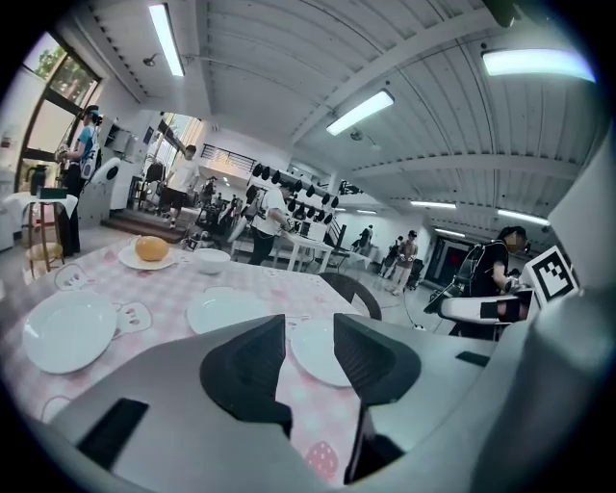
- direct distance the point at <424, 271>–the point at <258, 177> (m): 6.6
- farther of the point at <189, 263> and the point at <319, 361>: point at <189, 263>
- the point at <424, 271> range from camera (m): 4.9
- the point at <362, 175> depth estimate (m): 3.7
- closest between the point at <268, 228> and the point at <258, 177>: point at <268, 228>
